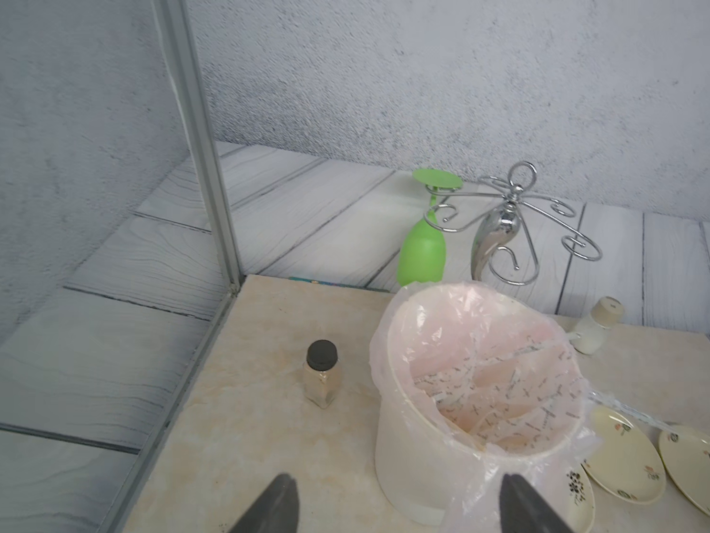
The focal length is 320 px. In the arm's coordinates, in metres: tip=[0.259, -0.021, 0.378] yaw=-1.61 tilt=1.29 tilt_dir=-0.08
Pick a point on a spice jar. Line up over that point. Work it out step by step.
Spice jar: at (322, 377)
Where the gripper would land: below the picture
Gap right in the picture: about -0.049 m
Gap up in the picture: about 0.223 m
Picture right, in the arm's axes = (cos(yaw), sin(yaw)) = (cos(-1.61), sin(-1.61)) = (-0.039, -0.999)
Picture up, in the arm's axes = (-sin(yaw), cos(yaw)) = (0.999, -0.039)
Move = gap right * picture right + gap up * picture up = -0.049 * (-0.039, -0.999) + 0.223 * (0.999, -0.039) = (0.225, 0.040) m
New position = tip + move = (0.259, -0.021) + (0.225, 0.040) = (0.484, 0.019) m
Distance to move = sqrt(0.225^2 + 0.040^2) = 0.229 m
Lined up before the move (within 0.02 m)? 0.229 >= 0.02, so no
